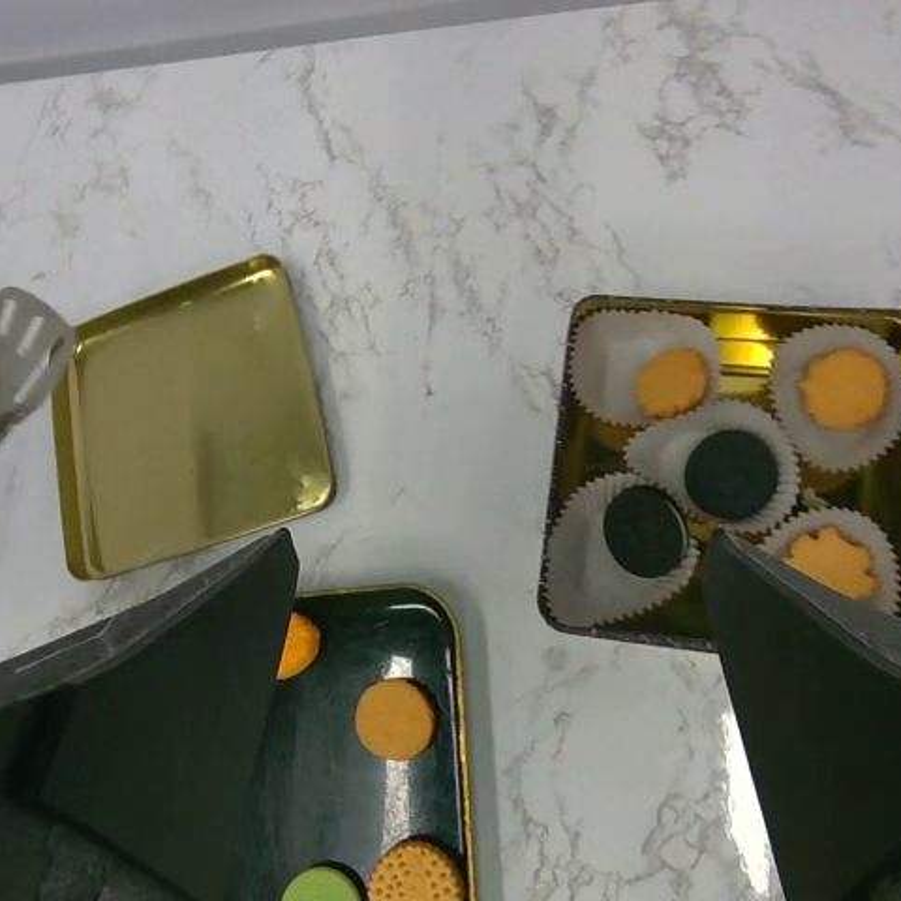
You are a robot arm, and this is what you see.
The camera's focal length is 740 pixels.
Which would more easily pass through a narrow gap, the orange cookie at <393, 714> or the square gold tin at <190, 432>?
the orange cookie
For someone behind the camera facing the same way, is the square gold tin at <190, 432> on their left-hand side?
yes
